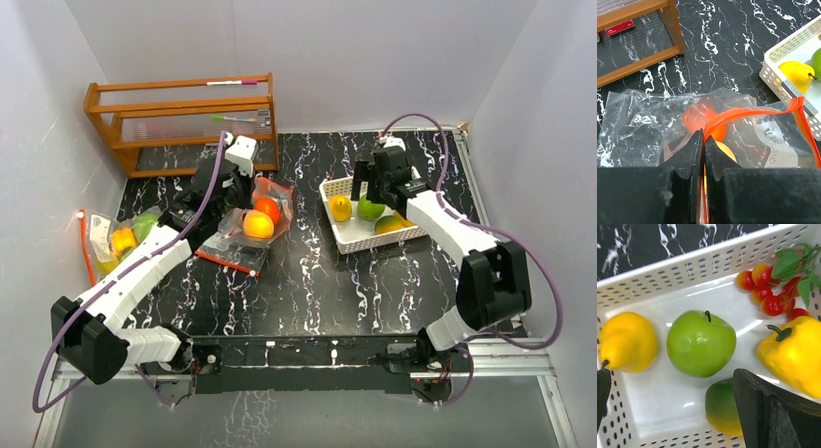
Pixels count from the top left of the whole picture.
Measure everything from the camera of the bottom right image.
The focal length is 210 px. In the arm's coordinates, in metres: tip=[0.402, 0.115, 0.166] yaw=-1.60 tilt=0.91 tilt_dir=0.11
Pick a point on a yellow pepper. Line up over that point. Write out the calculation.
Yellow pepper: pixel (802, 356)
Going straight down, the gripper lands at: (686, 365)
Offset right in the image ≈ 0.116 m
Offset up in the image ≈ 0.010 m
Image right, in the arm's axes = (cos(yaw), sin(yaw)) = (cos(-1.60), sin(-1.60)) = (-0.029, -1.000)
Image up, in the arm's axes = (-sin(yaw), cos(yaw)) = (1.000, -0.029)
Move = offset right * image right + offset up * image up = 0.116 * (-0.029, -1.000) + 0.010 * (1.000, -0.029) = (0.007, -0.116) m
Goal = tip + move = (0.402, 0.115) + (0.007, -0.116) = (0.409, -0.001) m
Length of the move = sqrt(0.007^2 + (-0.116)^2) = 0.116 m
Lined up before the move (within 0.02 m)? 0.116 >= 0.02, so no
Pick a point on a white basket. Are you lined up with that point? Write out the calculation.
White basket: pixel (688, 268)
Going straight down, the gripper lands at: (686, 365)
Offset right in the image ≈ 0.002 m
Offset up in the image ≈ 0.105 m
Image right, in the arm's axes = (cos(yaw), sin(yaw)) = (cos(-1.60), sin(-1.60)) = (-0.029, -1.000)
Image up, in the arm's axes = (-sin(yaw), cos(yaw)) = (1.000, -0.029)
Move = offset right * image right + offset up * image up = 0.002 * (-0.029, -1.000) + 0.105 * (1.000, -0.029) = (0.105, -0.005) m
Goal = tip + move = (0.402, 0.115) + (0.105, -0.005) = (0.507, 0.110) m
Length of the move = sqrt(0.105^2 + (-0.005)^2) = 0.105 m
Lined up (within 0.02 m)? 0.105 >= 0.02, so no
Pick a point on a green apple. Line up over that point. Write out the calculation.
Green apple: pixel (700, 343)
Going straight down, the gripper lands at: (686, 365)
Offset right in the image ≈ 0.015 m
Offset up in the image ≈ 0.023 m
Image right, in the arm's axes = (cos(yaw), sin(yaw)) = (cos(-1.60), sin(-1.60)) = (-0.029, -1.000)
Image up, in the arm's axes = (-sin(yaw), cos(yaw)) = (1.000, -0.029)
Move = offset right * image right + offset up * image up = 0.015 * (-0.029, -1.000) + 0.023 * (1.000, -0.029) = (0.023, -0.016) m
Goal = tip + move = (0.402, 0.115) + (0.023, -0.016) = (0.425, 0.099) m
Length of the move = sqrt(0.023^2 + (-0.016)^2) = 0.028 m
Lined up before the move (within 0.02 m)? 0.028 >= 0.02, so no
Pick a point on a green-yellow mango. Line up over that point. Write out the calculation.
Green-yellow mango: pixel (724, 408)
Going straight down, the gripper lands at: (686, 365)
Offset right in the image ≈ 0.039 m
Offset up in the image ≈ -0.044 m
Image right, in the arm's axes = (cos(yaw), sin(yaw)) = (cos(-1.60), sin(-1.60)) = (-0.029, -1.000)
Image up, in the arm's axes = (-sin(yaw), cos(yaw)) = (1.000, -0.029)
Move = offset right * image right + offset up * image up = 0.039 * (-0.029, -1.000) + (-0.044) * (1.000, -0.029) = (-0.045, -0.038) m
Goal = tip + move = (0.402, 0.115) + (-0.045, -0.038) = (0.357, 0.077) m
Length of the move = sqrt((-0.045)^2 + (-0.038)^2) = 0.059 m
Lined up before the move (within 0.02 m)? 0.059 >= 0.02, so no
